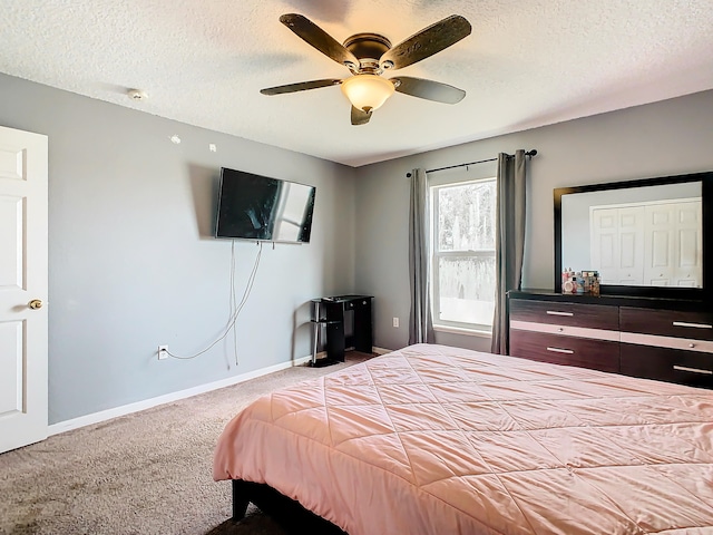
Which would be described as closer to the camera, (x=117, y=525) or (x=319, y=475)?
(x=319, y=475)

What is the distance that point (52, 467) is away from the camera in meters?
2.28

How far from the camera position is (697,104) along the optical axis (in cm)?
282

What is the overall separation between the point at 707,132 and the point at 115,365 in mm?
4860

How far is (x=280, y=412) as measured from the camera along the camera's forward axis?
1584 mm

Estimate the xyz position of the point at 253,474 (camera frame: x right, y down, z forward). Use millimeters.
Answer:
(-427, 856, 1574)

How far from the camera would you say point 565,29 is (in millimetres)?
2049

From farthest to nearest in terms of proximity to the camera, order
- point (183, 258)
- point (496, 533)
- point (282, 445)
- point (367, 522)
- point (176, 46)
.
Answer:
point (183, 258), point (176, 46), point (282, 445), point (367, 522), point (496, 533)

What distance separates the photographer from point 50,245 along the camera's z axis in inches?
107

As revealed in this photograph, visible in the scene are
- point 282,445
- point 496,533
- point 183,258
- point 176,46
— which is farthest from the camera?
point 183,258

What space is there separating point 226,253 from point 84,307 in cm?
126

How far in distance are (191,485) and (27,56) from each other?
2.71 metres

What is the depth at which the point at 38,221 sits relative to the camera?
2572mm

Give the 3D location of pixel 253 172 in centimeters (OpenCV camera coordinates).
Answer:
(-109, -100, 400)

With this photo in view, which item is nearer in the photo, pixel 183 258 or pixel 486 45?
pixel 486 45

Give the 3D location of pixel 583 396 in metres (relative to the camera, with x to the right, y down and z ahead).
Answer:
(1.01, 0.58, 1.70)

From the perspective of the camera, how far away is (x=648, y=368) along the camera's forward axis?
104 inches

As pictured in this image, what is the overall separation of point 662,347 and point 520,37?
221 centimetres

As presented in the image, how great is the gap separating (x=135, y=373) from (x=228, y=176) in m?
1.89

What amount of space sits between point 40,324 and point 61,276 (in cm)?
37

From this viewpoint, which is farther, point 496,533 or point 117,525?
point 117,525

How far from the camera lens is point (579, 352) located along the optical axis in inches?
115

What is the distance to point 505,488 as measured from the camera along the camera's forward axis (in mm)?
1029
